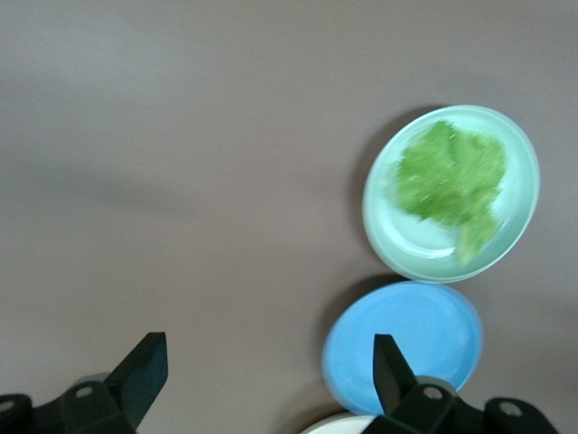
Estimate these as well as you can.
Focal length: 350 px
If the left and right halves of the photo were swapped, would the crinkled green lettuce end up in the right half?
no
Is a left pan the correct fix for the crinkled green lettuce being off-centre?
no
